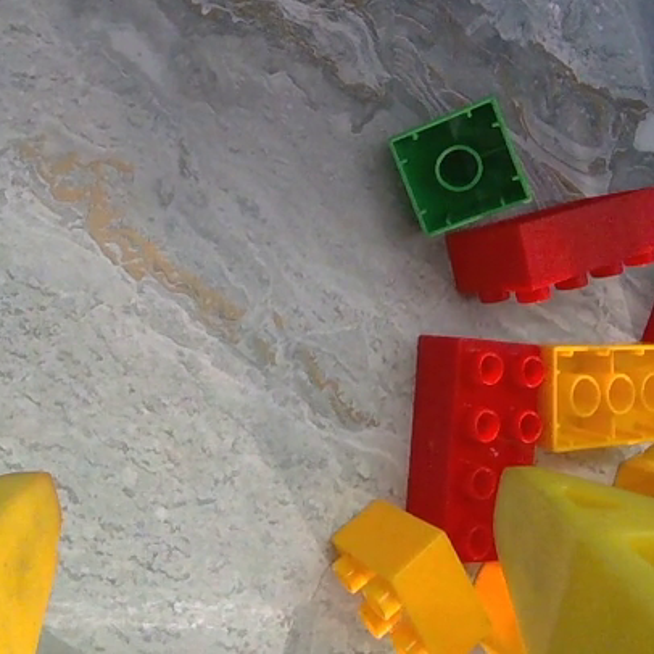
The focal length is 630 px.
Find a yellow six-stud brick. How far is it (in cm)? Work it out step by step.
Pixel: (617, 397)
Edges: (618, 345), (618, 445)
Size in pixels = 445 - 345 = 100 px
Physical size ≈ 3.2 cm
Distance from the camera = focal length * physical size / size in pixels = 630 * 3.2 / 100 = 20.2 cm
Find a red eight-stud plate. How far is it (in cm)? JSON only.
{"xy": [479, 421], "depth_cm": 18.1}
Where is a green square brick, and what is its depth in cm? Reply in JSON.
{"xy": [459, 166], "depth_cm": 18.7}
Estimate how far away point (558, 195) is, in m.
0.22
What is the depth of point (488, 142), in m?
0.18
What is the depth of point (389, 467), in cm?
19.1
